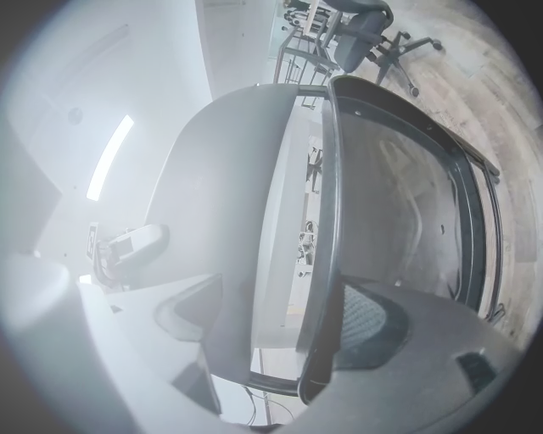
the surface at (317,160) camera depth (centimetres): 174
